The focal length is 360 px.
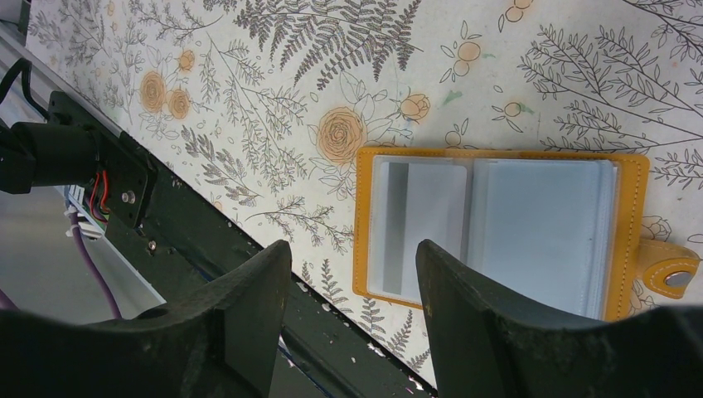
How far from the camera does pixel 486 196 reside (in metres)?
0.200

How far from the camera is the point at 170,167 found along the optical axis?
344 mm

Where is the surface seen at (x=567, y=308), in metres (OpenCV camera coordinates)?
(0.116, 0.058, 0.194)

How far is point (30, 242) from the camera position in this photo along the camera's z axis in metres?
0.496

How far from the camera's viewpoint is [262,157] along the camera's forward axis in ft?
0.950

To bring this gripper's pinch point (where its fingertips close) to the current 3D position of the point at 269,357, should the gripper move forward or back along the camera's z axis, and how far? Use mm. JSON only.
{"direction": "back", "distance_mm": 38}

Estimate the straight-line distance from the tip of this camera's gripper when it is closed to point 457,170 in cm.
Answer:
9.4

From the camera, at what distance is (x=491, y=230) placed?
20.9 cm

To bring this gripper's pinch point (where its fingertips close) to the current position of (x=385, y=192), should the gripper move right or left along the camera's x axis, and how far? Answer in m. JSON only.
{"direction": "right", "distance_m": 0.020}

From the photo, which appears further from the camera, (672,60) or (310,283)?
(310,283)

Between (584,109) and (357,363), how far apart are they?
221 millimetres

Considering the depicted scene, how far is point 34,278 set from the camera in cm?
50.2

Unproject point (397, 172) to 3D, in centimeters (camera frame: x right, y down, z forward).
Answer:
(2.7, -2.0, 22.7)

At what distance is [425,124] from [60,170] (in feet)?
1.153

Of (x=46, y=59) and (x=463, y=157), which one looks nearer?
(x=463, y=157)

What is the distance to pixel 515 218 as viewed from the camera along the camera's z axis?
0.203 m

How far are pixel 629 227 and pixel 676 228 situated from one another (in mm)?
20

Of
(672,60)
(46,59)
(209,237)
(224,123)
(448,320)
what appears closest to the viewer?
(448,320)

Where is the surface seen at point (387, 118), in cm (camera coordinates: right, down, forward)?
(2.2, -5.6, 23.7)

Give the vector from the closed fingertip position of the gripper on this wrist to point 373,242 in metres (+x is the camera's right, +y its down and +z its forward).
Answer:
(0.013, 0.008, 0.091)

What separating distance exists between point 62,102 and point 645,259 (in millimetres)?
551

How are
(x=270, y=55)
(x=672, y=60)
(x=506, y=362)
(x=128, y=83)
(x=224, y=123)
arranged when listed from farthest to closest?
(x=128, y=83) > (x=224, y=123) > (x=270, y=55) > (x=672, y=60) > (x=506, y=362)

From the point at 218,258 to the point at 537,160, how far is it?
0.882ft

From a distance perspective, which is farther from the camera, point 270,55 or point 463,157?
point 270,55

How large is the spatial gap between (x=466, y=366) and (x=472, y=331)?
0.037 feet

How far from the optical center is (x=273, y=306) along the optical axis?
116mm

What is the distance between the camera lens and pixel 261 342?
0.103m
